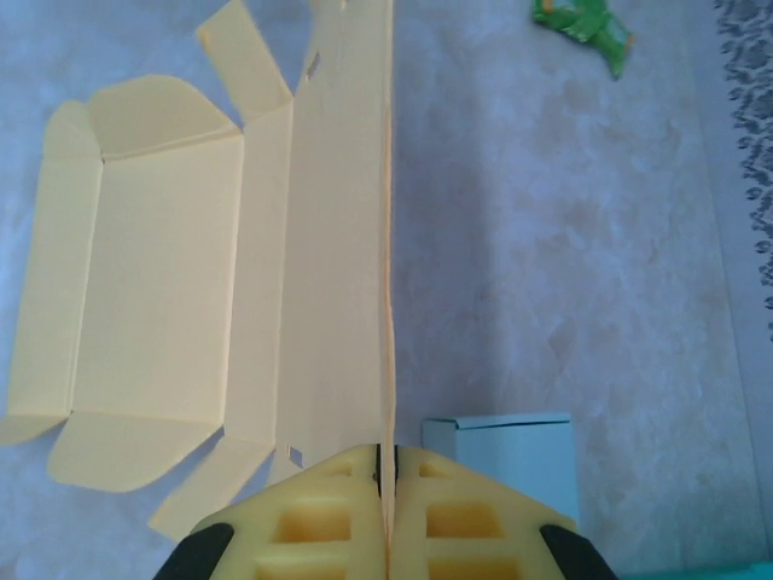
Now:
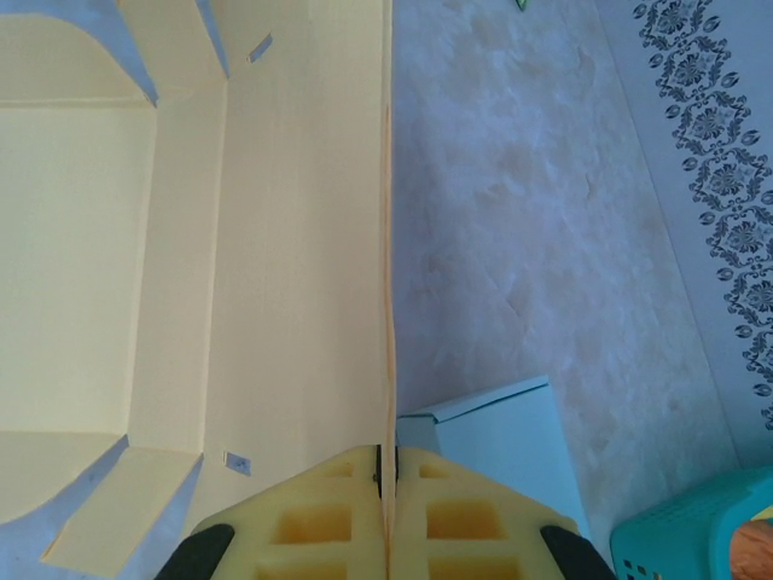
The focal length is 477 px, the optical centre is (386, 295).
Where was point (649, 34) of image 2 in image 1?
[741, 116]
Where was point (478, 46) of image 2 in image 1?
[566, 108]
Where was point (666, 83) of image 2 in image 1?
[751, 166]
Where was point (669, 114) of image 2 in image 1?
[749, 195]
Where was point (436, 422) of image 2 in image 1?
[457, 428]
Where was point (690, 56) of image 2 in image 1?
out of view
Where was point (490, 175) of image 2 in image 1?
[555, 225]
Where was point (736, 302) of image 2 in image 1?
out of view
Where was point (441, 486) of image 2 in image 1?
on the gripper
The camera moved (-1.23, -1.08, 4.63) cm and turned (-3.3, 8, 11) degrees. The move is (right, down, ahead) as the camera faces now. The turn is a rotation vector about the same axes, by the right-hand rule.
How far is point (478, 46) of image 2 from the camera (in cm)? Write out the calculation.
Same point in image 1: (566, 108)
Lens distortion: small
Corrected for the turn = (566, 108) rotated by (3.3, -8, -11) degrees = (457, 59)
Parallax in x = 457 − 478 = -21 px
Pixels from centre = 457 − 386 = 71 px
Depth = (focal length × move right − pixels from centre × move ahead) ÷ parallax = (477 × (-1.23) − 71 × 4.63) ÷ (-21) = (-586.71 − 328.73) ÷ (-21) = -915.44 ÷ (-21) = 43.6 cm
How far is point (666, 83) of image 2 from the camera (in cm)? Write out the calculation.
Same point in image 1: (751, 166)
Lens distortion: small
Corrected for the turn = (751, 166) rotated by (3.3, -8, -11) degrees = (631, 91)
Parallax in x = 631 − 666 = -35 px
Pixels from centre = 631 − 386 = 245 px
Depth = (focal length × move right − pixels from centre × move ahead) ÷ parallax = (477 × (-1.23) − 245 × 4.63) ÷ (-35) = (-586.71 − 1134.35) ÷ (-35) = -1721.06 ÷ (-35) = 49.2 cm
